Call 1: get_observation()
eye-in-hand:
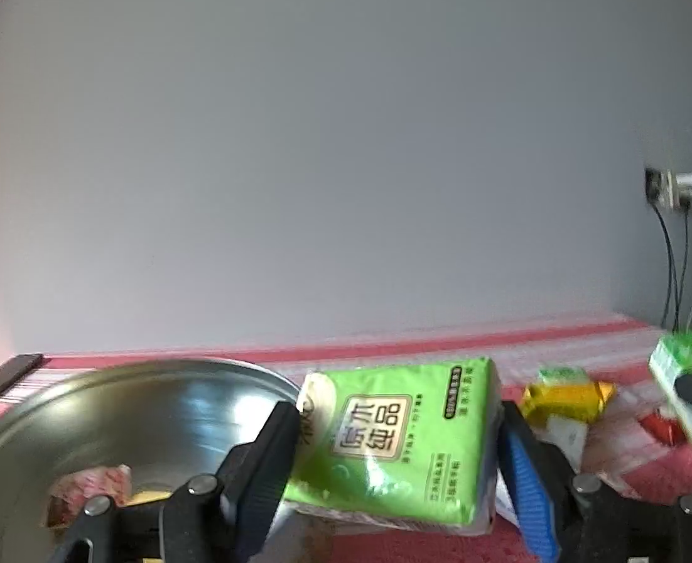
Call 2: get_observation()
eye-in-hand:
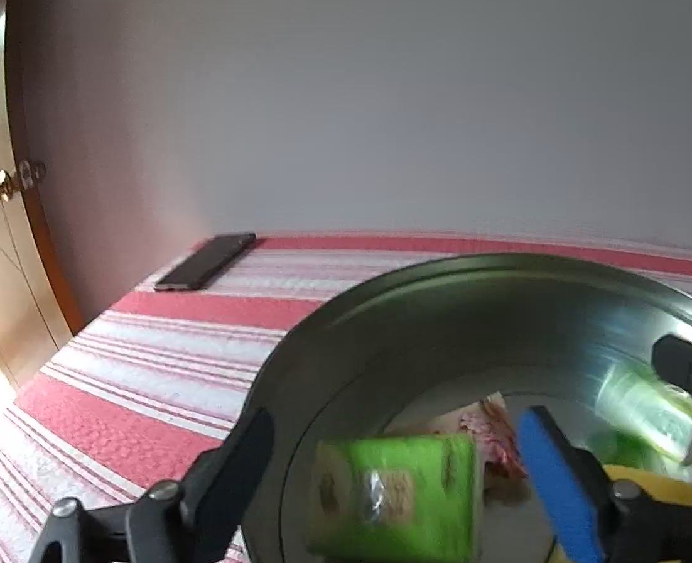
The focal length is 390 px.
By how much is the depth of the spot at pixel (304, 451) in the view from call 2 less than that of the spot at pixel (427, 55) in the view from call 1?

33.9 cm

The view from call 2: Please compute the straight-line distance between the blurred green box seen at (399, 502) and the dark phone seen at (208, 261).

39.2 cm

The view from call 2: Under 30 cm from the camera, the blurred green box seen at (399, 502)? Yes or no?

yes

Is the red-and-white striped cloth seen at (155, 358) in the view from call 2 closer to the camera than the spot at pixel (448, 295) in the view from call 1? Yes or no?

yes

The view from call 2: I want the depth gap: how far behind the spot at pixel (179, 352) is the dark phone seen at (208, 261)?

15.9 cm

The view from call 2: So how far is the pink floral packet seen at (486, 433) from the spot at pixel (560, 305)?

11.1 cm

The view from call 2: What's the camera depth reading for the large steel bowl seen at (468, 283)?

22.7 cm

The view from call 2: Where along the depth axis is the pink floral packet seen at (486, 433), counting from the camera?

14.7 cm

